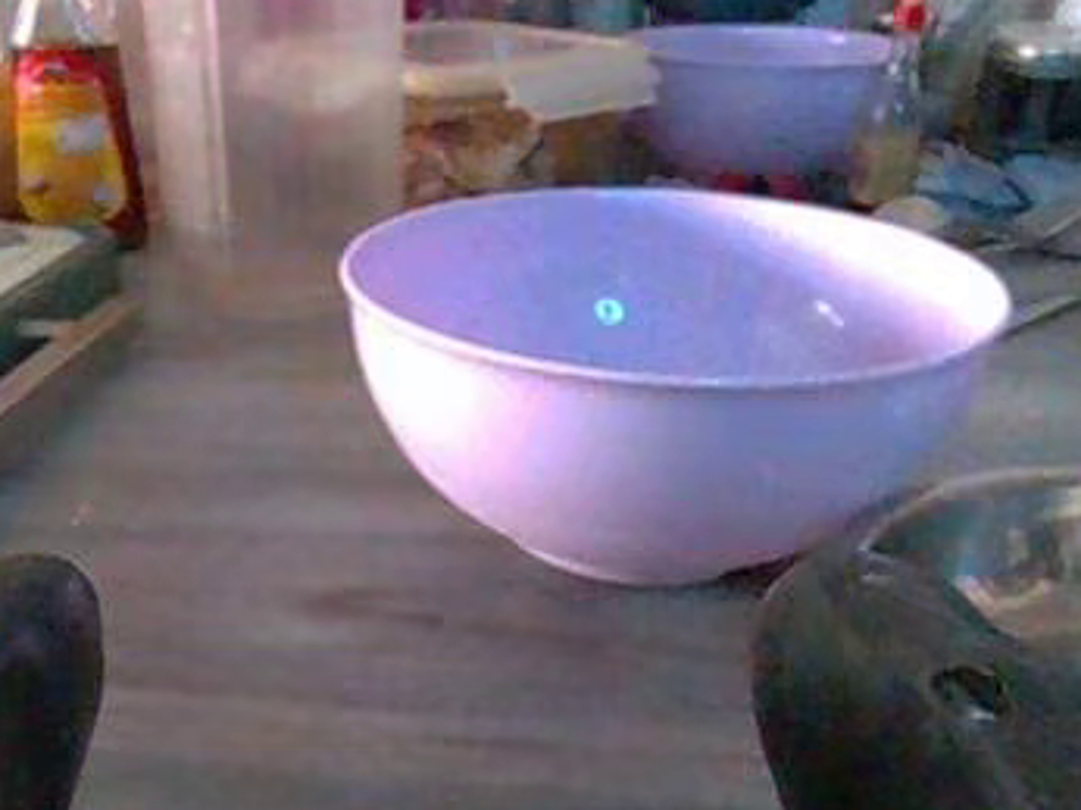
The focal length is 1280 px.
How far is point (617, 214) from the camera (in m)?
0.334
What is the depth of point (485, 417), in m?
0.243
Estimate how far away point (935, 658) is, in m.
0.077
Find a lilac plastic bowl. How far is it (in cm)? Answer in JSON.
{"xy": [660, 386], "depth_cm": 22.0}
